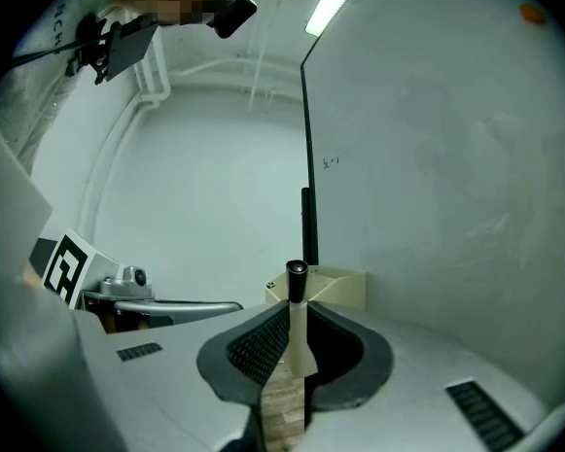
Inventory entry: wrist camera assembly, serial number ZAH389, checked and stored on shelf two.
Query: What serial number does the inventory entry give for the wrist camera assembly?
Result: The serial number given for the wrist camera assembly is ZAH389.
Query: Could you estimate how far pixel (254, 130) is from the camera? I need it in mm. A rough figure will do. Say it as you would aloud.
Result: one thousand five hundred seventy-eight millimetres
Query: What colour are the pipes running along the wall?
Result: White
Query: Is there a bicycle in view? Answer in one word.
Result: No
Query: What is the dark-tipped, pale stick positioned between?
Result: The two black gripper fingers
